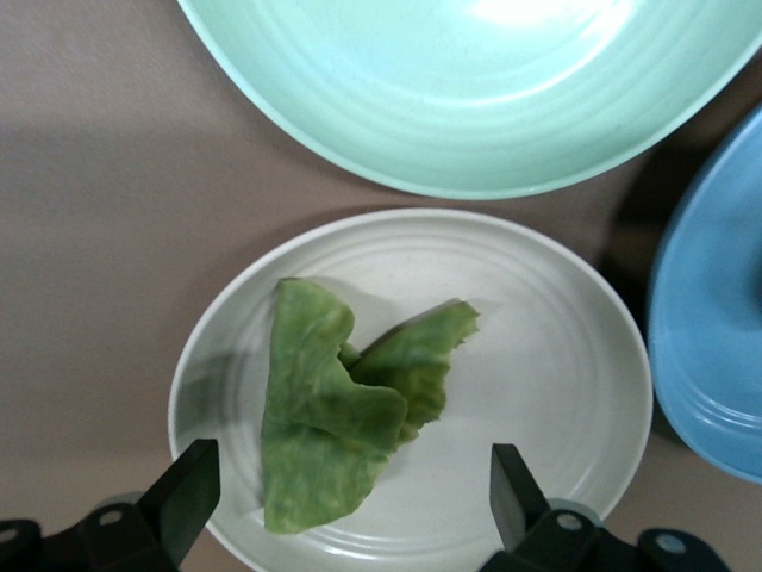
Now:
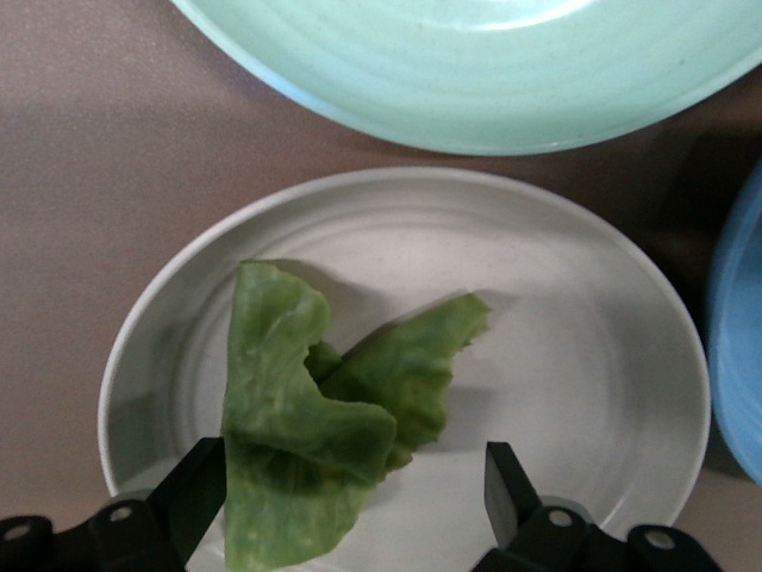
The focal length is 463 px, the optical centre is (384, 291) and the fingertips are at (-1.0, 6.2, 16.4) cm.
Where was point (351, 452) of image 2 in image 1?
[371, 428]
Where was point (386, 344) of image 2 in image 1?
[396, 343]
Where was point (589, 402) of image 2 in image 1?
[561, 388]
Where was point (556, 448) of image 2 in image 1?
[535, 428]
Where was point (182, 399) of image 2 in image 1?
[229, 390]
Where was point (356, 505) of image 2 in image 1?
[373, 474]
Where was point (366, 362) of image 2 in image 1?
[380, 357]
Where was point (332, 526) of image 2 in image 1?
[354, 491]
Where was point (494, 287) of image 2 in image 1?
[482, 296]
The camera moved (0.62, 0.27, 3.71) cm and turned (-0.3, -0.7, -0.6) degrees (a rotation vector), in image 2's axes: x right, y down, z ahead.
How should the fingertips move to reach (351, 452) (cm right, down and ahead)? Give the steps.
Same point in image 1: (371, 428)
Lens distortion: small
With the camera's turn undone = (371, 428) rotated by (0.3, 0.7, 0.6) degrees = (375, 425)
Parallax in y = 425 - 452 = -27 px
Pixels from centre = 425 - 291 = 134 px
Depth = (focal length * move down - pixels from centre * move ahead) / parallax = (463 * 0.27 - 134 * 3.71) / (-27) = (125.01 - 497.14) / (-27) = -372.13 / (-27) = 13.8 cm
Right of the camera = (x - centre x) * depth / focal length = (351 - 384) * 13.8 / 463 = -1.0 cm
Down from the camera = (y - centre y) * depth / focal length = (452 - 291) * 13.8 / 463 = 4.8 cm
Offset = (right, down, depth) - fingertips = (-1.0, 4.8, 13.8) - (-1.0, 6.2, 16.4) = (0.0, -1.4, -2.6) cm
Would closing now pinch that exact spot? maybe
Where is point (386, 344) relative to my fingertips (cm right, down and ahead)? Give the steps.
Same point in image 1: (396, 343)
Lens distortion: small
With the camera's turn undone = (396, 343) rotated by (0.3, 0.7, 0.6) degrees = (401, 341)
Parallax in x = 401 - 386 = 15 px
Pixels from centre = 401 - 384 = 17 px
Depth = (focal length * move right - pixels from centre * move ahead) / parallax = (463 * 0.62 - 17 * 3.71) / 15 = (287.06 - 63.07) / 15 = 223.99 / 15 = 14.9 cm
Right of the camera = (x - centre x) * depth / focal length = (386 - 384) * 14.9 / 463 = 0.1 cm
Down from the camera = (y - centre y) * depth / focal length = (344 - 291) * 14.9 / 463 = 1.7 cm
Offset = (right, down, depth) - fingertips = (0.1, 1.7, 14.9) - (-1.0, 6.2, 16.4) = (1.1, -4.5, -1.5) cm
Would closing now pinch that exact spot? no
